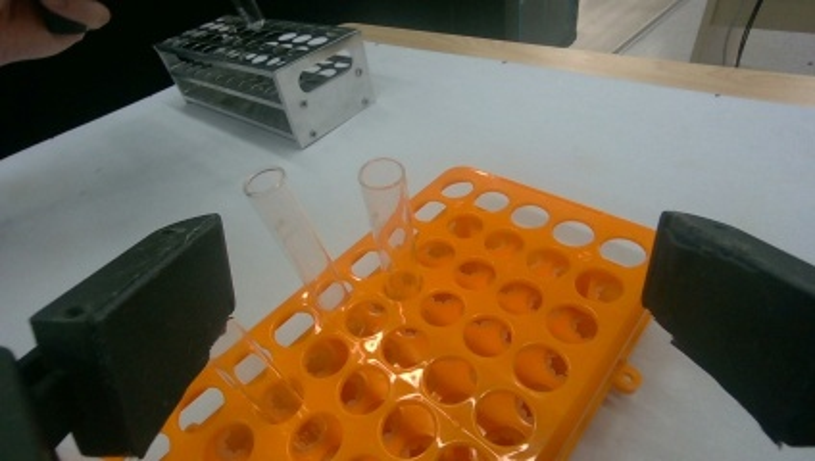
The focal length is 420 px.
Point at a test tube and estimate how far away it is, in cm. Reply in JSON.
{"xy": [275, 204], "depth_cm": 14.1}
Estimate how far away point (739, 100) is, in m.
0.33
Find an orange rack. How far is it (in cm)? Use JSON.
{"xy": [466, 371], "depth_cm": 15.3}
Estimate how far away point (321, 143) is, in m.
0.39
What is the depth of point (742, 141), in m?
0.29
